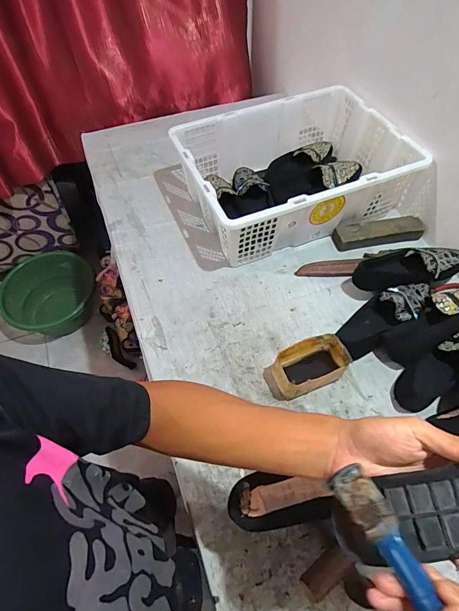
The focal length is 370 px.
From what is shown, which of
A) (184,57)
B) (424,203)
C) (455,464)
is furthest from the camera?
(184,57)

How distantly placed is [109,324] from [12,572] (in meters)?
1.45

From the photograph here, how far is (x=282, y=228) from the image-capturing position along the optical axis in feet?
2.60

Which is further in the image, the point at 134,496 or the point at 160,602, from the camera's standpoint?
the point at 134,496

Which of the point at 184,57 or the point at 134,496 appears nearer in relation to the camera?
the point at 134,496

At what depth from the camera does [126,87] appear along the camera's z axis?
1.26 meters

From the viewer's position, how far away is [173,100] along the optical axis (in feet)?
4.38

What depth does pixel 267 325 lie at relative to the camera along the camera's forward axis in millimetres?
748

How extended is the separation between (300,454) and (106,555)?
0.579 feet

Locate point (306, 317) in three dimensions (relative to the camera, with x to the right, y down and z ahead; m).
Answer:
(0.157, 0.025, 0.761)

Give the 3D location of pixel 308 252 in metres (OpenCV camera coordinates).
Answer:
(0.183, -0.125, 0.863)

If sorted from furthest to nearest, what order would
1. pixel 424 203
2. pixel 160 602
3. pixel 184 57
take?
pixel 184 57 > pixel 424 203 > pixel 160 602

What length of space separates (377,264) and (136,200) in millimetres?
624

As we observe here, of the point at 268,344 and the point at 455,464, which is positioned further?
the point at 268,344

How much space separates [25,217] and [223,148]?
95.7cm

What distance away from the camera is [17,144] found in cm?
126.2

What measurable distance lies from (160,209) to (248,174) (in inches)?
9.47

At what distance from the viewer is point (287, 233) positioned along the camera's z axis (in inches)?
32.17

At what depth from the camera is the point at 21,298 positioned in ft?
5.65

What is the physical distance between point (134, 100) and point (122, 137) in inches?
10.62

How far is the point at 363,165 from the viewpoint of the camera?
97.1 cm

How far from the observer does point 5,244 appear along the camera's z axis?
1.53m

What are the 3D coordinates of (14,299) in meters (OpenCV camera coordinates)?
(-1.028, -0.027, 1.709)
